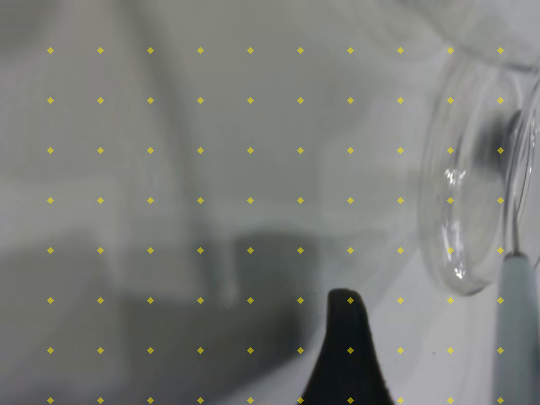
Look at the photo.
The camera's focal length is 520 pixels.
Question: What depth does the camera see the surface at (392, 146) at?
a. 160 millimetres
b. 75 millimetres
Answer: a. 160 millimetres

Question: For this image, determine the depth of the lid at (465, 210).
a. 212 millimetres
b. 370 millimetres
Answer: a. 212 millimetres

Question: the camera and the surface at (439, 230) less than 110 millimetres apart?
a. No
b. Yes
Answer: a. No

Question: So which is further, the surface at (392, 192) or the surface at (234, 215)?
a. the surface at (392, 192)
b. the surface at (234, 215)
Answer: a. the surface at (392, 192)

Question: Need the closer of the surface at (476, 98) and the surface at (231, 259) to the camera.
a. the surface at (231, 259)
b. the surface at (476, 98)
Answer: a. the surface at (231, 259)

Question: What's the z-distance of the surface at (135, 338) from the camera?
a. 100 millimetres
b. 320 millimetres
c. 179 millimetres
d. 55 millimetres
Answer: a. 100 millimetres

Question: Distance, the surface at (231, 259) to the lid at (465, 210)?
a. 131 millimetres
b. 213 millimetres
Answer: a. 131 millimetres

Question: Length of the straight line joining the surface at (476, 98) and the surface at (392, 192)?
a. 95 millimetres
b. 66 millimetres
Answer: b. 66 millimetres

